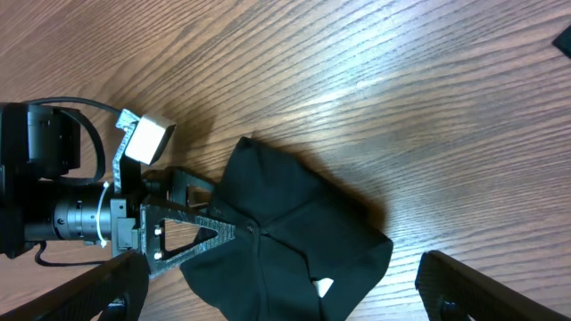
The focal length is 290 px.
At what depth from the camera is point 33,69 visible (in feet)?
1.325

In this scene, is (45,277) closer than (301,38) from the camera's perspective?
No

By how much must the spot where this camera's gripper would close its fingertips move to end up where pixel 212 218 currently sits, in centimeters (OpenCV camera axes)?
(-6.2, 1.8, 16.3)

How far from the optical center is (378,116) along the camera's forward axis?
27.3 cm

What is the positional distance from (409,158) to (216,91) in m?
0.212

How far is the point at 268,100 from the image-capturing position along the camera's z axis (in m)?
0.304

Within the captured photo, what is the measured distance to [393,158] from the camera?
27.9 cm

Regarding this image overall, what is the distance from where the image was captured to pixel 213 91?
32.1cm

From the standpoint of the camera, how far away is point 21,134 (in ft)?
0.739

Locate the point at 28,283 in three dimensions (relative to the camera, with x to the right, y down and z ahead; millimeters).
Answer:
(-498, 245, 563)

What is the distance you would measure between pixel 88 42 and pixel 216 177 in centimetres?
23.5

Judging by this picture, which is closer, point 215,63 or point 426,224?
point 426,224

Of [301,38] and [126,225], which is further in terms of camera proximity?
[301,38]

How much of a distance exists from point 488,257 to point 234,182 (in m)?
0.259

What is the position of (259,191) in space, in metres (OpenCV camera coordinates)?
(-0.024, 0.033, 0.296)

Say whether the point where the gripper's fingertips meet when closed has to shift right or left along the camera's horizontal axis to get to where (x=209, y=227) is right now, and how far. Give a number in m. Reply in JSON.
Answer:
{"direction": "left", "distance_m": 0.064}

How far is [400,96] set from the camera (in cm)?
26.2

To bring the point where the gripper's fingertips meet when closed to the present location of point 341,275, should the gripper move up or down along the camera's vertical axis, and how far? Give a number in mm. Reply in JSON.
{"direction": "down", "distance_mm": 79}

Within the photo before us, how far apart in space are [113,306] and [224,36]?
0.913 feet

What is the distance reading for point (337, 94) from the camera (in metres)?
0.279

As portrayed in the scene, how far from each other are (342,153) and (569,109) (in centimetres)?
18.2

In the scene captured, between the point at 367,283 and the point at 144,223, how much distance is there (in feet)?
0.686

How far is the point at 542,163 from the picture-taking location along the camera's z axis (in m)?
0.240

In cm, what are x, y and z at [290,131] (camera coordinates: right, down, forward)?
(0.8, -2.9, 30.5)

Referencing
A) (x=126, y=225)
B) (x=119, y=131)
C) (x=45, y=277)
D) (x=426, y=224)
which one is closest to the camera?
(x=126, y=225)

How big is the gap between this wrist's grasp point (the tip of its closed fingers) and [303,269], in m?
0.210

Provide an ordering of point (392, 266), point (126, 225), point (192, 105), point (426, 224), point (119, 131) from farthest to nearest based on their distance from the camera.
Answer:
point (119, 131)
point (192, 105)
point (392, 266)
point (426, 224)
point (126, 225)
